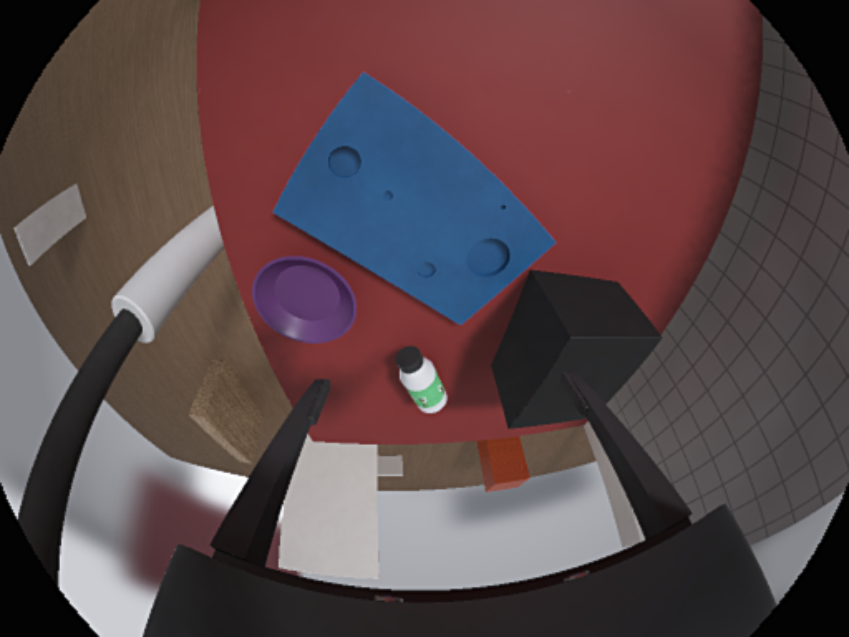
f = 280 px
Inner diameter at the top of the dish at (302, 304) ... 10 centimetres
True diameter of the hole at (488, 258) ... 4 centimetres
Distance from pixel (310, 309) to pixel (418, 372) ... 14 centimetres
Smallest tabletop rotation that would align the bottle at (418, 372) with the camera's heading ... 12°
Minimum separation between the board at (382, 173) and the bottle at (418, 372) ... 5 centimetres
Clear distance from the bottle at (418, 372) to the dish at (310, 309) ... 6 centimetres
